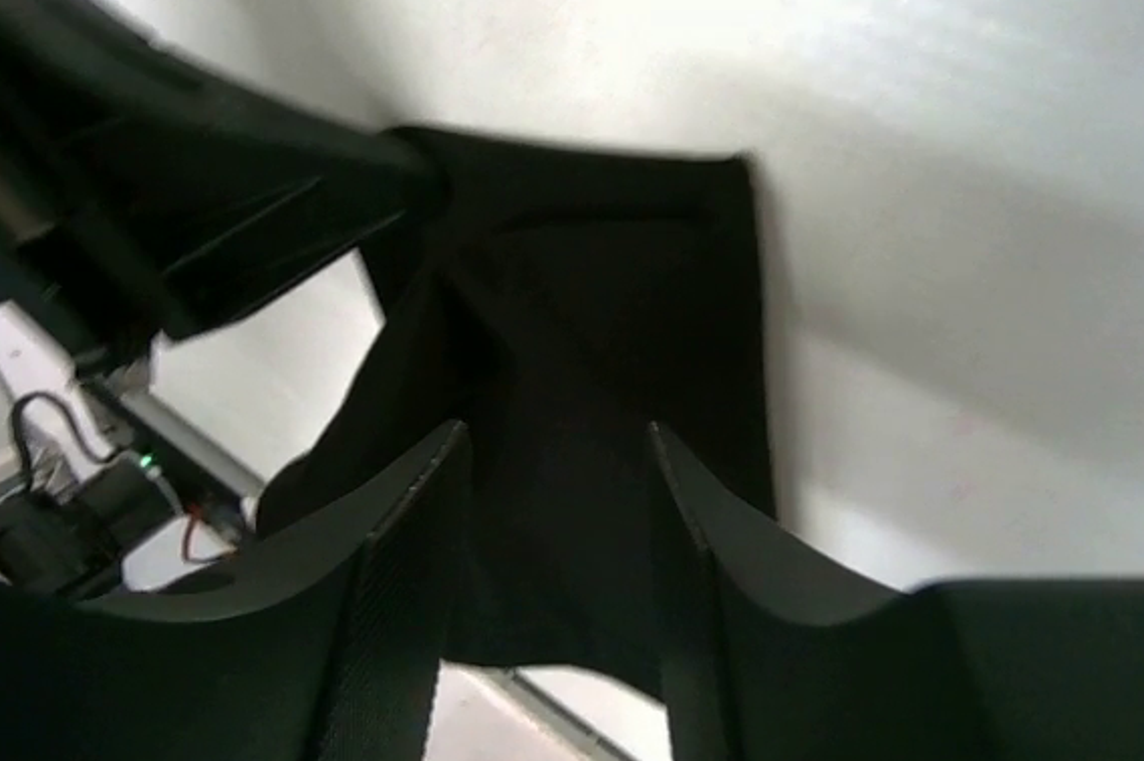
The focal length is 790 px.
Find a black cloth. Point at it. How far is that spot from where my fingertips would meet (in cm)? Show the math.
Where the fingertips would meet: pixel (553, 436), depth ≈ 14.9 cm
Black cloth: pixel (575, 307), depth ≈ 22.6 cm
Forward = object depth - fingertip depth = 22.6 - 14.9 = 7.7 cm
Right of the fingertips ≈ 0.3 cm
Down from the fingertips ≈ -2.8 cm
Distance = √(forward² + right² + down²) = √(7.7² + 0.3² + (-2.8)²) = 8.2 cm
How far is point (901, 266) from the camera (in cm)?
17.5
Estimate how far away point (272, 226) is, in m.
0.218
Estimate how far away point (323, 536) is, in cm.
8.9
